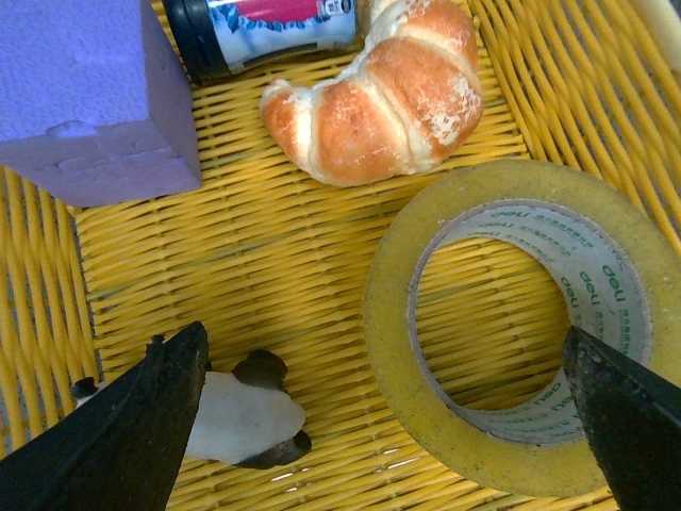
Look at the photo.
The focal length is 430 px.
The tape @ x=613, y=265 left of the gripper?
Answer:
No
Given the gripper's current pointing direction, how far ahead of the fingertips is the tape @ x=613, y=265? Round it.
Answer:
5 cm
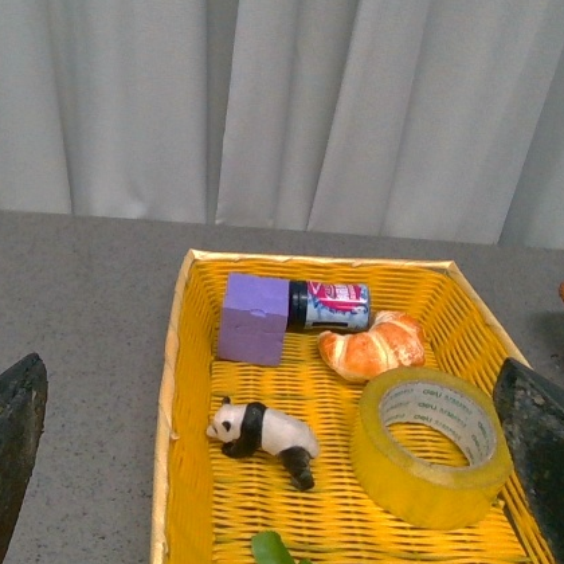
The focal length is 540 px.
The tape @ x=434, y=496 left of the gripper?
Answer:
No
Given the gripper's current pointing direction, how far ahead of the fingertips is the tape @ x=434, y=496? Round it.
Answer:
15 cm
